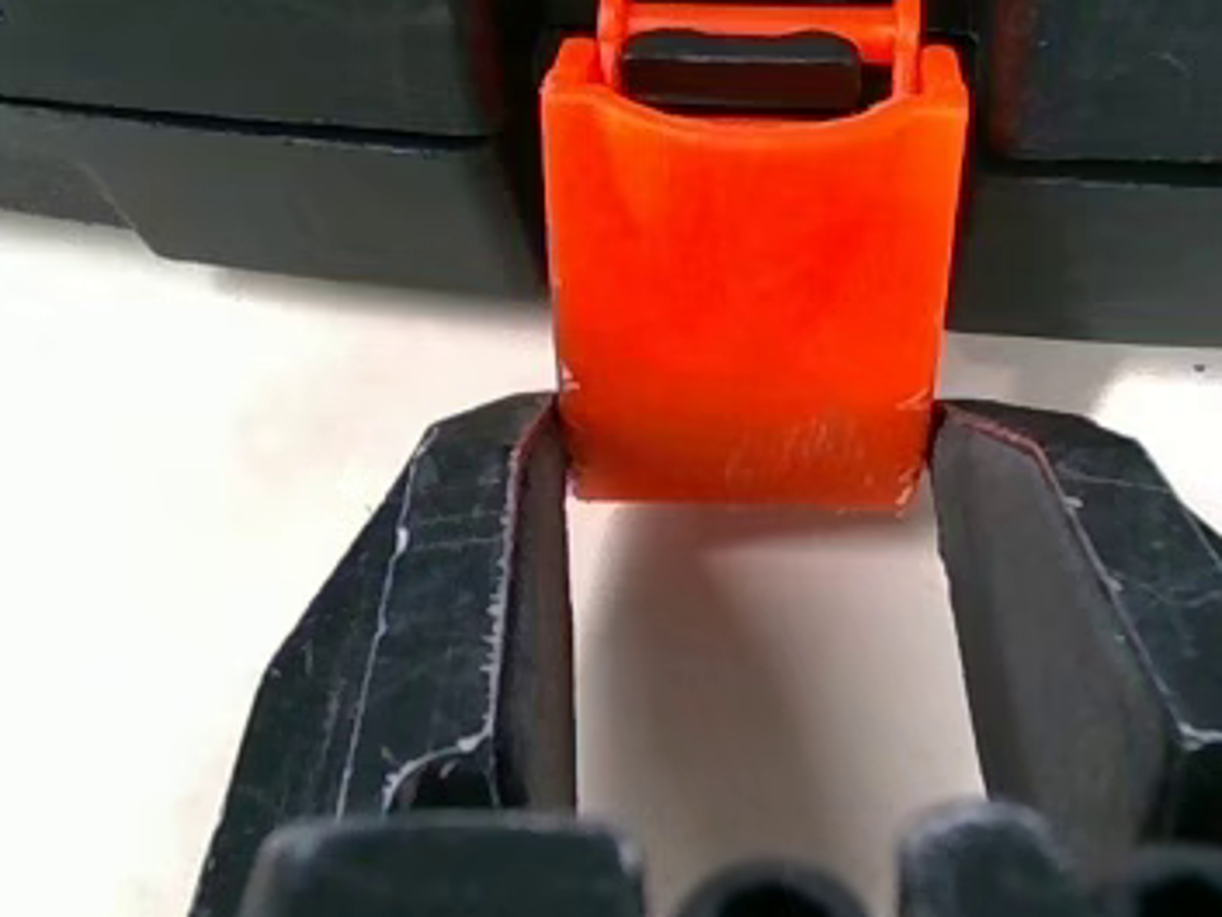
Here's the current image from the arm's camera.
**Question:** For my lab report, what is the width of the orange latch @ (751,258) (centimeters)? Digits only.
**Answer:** 2.8

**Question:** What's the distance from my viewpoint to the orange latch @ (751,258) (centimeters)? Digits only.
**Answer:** 9.4

